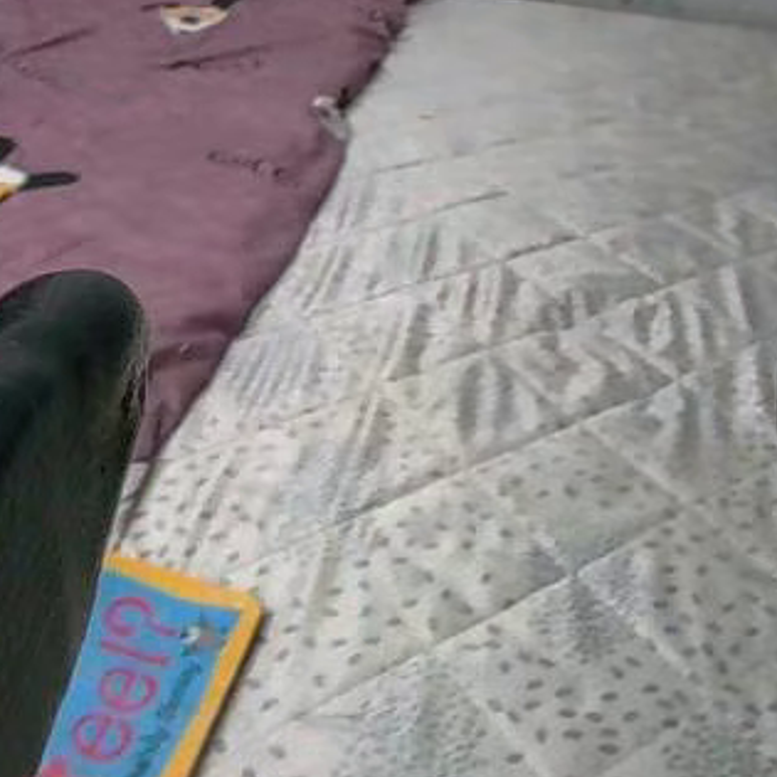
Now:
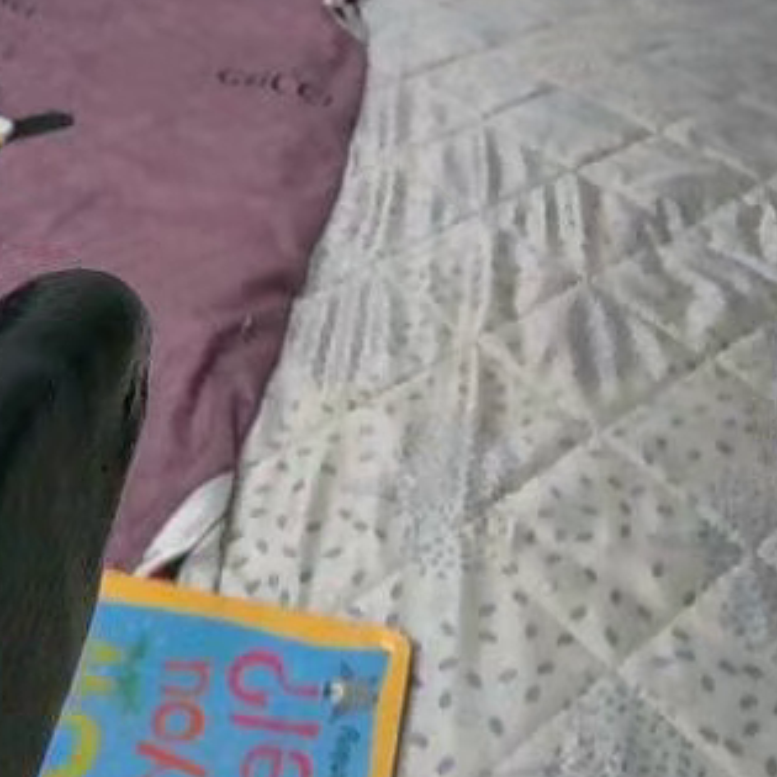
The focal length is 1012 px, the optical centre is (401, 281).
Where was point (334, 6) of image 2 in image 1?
[321, 108]
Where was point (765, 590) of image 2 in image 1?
[575, 604]
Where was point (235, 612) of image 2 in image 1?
[122, 566]
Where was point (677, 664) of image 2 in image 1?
[483, 651]
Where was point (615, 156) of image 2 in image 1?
[540, 253]
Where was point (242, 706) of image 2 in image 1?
[111, 636]
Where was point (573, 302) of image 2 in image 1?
[471, 365]
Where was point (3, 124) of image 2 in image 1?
[18, 177]
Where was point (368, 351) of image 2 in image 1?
[286, 385]
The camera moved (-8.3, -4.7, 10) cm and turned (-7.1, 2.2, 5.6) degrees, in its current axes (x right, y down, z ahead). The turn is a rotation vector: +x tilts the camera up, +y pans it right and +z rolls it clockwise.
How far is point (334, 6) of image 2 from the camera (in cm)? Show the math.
Match in image 1: (321, 108)
Lens distortion: small
Corrected for the turn = (321, 108) rotated by (7.1, -2.2, -5.6) degrees = (256, -14)
Disparity in x = 256 - 334 = -78 px
Pixels from centre = 256 - 401 = -145 px
Depth = (focal length × move right - pixels from centre × move ahead) / disparity = (1012 × (-8.3) - (-145) × 10) / (-78) = (-8399.6 - (-1450)) / (-78) = -6949.6 / (-78) = 89.1 cm
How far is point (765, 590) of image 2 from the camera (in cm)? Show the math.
Match in image 1: (575, 604)
Lens distortion: small
Corrected for the turn = (575, 604) rotated by (7.1, -2.2, -5.6) degrees = (554, 453)
Disparity in x = 554 - 765 = -211 px
Pixels from centre = 554 - 401 = 153 px
Depth = (focal length × move right - pixels from centre × move ahead) / disparity = (1012 × (-8.3) - 153 × 10) / (-211) = (-8399.6 - 1530) / (-211) = -9929.6 / (-211) = 47.1 cm
